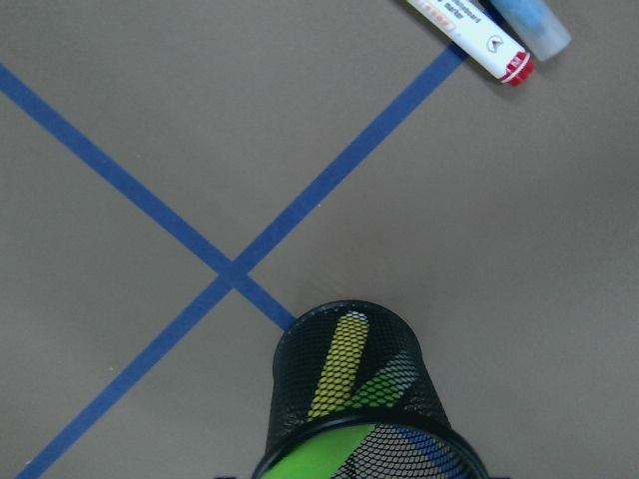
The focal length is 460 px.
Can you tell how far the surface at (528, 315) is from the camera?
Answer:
0.247 m.
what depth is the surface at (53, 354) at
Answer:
0.248 m.
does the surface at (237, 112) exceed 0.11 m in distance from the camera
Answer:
Yes.
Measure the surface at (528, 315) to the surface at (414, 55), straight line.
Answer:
0.148 m.
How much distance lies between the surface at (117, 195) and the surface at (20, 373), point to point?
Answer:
0.118 m.
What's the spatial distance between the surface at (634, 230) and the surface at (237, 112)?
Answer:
0.207 m.
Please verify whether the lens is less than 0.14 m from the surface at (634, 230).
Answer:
No.
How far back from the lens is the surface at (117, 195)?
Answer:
0.224 m.
